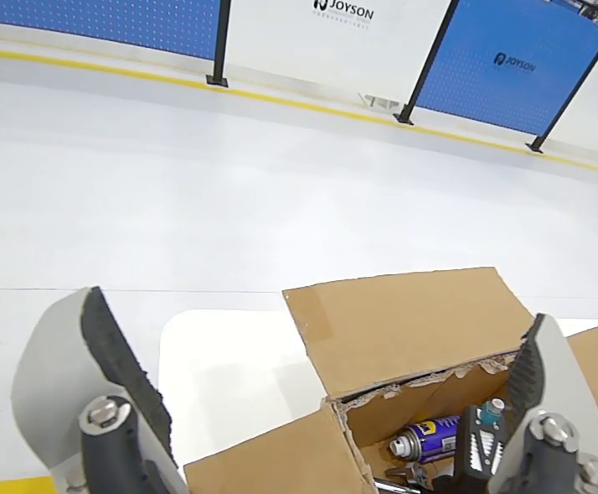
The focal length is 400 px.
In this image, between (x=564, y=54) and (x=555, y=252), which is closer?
(x=555, y=252)

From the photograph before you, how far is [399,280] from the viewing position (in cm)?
43.4

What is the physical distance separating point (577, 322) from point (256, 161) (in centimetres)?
180.1

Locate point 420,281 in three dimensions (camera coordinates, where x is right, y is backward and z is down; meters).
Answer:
(0.137, -0.444, 0.038)

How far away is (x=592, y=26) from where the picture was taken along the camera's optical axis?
3.121 m

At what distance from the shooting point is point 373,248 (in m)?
1.946

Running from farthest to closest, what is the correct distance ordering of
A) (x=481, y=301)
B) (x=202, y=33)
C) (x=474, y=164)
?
(x=474, y=164)
(x=202, y=33)
(x=481, y=301)

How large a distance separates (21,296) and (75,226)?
0.365 m

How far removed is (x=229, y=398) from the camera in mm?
466

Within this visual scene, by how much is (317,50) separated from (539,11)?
170.6 centimetres

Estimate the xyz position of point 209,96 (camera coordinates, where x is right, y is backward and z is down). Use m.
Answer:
(-0.562, -2.719, -0.945)

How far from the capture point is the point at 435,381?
1.227 feet

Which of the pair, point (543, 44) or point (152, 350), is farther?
point (543, 44)

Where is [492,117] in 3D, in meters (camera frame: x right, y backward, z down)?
(1.690, -3.519, -1.135)

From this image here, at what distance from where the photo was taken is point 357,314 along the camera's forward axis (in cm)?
38.4

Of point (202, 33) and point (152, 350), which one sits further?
point (202, 33)

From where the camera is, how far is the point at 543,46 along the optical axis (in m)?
3.176

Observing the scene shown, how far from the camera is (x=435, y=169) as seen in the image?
2860mm

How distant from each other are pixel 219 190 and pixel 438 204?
4.434 feet

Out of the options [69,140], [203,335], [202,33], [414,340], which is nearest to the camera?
[414,340]

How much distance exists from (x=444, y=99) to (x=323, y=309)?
3.416m

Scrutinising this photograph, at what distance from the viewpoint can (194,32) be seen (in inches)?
106.10

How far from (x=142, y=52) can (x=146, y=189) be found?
4.407ft
